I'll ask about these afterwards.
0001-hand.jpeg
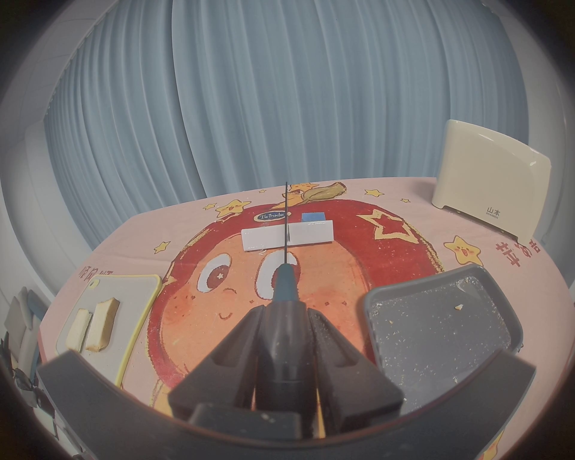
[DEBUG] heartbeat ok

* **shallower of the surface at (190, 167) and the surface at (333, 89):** the surface at (333, 89)
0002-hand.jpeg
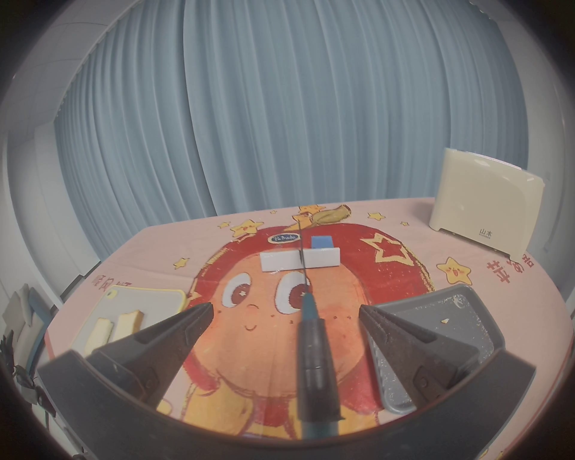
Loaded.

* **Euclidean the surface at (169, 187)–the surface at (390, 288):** 134.8 centimetres
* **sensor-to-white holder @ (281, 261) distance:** 22.5 centimetres
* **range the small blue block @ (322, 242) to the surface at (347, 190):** 72.8 centimetres
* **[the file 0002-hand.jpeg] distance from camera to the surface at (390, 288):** 16.9 centimetres
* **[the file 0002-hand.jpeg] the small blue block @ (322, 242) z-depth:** 27.7 centimetres
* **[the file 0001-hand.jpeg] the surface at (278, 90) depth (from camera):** 61.9 centimetres
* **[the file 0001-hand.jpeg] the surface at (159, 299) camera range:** 14.9 centimetres
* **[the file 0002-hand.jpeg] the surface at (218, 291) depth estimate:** 20.9 centimetres
